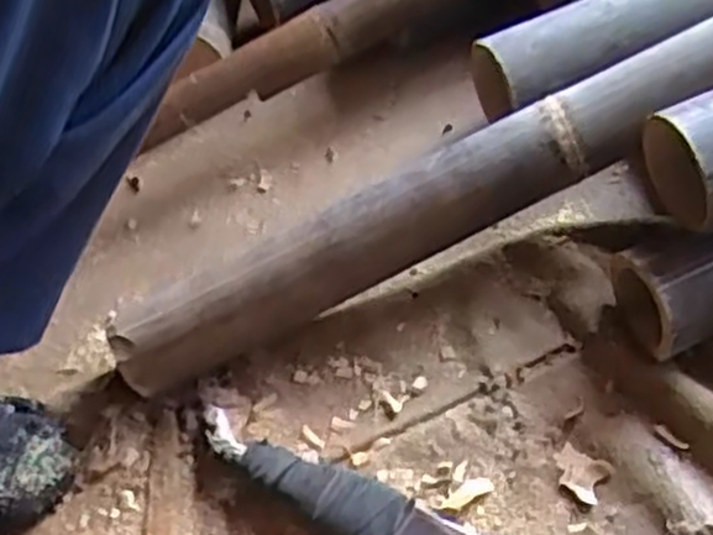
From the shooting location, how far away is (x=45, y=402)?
24.44 inches

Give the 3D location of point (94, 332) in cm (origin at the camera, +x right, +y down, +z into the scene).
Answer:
(-17.2, 4.4, 65.2)

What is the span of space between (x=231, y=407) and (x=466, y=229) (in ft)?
0.606

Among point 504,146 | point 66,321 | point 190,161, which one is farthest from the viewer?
point 190,161

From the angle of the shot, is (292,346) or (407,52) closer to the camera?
(292,346)

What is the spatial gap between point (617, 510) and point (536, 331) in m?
0.129

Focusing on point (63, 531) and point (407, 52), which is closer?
point (63, 531)

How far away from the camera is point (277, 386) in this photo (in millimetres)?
594

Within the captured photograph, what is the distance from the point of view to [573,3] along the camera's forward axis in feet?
2.154

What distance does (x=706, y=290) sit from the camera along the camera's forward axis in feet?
1.652

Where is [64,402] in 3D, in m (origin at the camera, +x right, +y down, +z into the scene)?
(-0.181, 0.086, 0.620)

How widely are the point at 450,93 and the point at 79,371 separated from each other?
1.126ft

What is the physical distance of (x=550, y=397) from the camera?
552 millimetres

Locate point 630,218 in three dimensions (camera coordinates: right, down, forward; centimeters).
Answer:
(19.4, -3.5, 60.9)

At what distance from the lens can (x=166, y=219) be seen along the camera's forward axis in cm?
70.2

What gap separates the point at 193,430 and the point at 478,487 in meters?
0.183

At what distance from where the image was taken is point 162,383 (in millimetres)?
584

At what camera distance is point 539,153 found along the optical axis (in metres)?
0.553

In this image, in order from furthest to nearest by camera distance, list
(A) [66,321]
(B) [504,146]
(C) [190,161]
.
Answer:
(C) [190,161] > (A) [66,321] > (B) [504,146]

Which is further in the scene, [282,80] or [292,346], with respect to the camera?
[282,80]

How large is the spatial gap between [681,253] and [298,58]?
0.323m

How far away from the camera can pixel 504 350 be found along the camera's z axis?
0.576 m

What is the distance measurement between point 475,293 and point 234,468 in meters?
0.188
